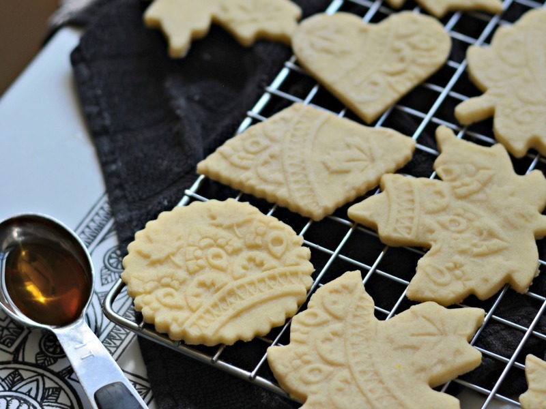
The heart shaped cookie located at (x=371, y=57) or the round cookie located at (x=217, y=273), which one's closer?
the round cookie

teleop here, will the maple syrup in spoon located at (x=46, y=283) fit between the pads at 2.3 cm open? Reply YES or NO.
NO

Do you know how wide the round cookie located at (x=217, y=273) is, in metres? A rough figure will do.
0.07 m

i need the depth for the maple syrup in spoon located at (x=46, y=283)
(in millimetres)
403 mm

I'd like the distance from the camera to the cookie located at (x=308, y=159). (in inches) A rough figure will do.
17 in

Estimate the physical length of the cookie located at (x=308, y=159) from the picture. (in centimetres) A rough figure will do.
8 cm

